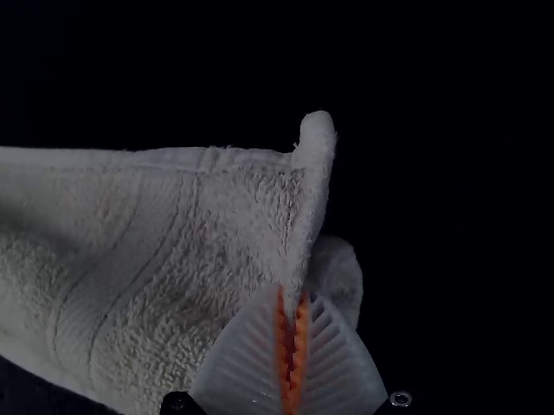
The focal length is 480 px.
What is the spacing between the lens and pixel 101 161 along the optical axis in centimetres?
17.1
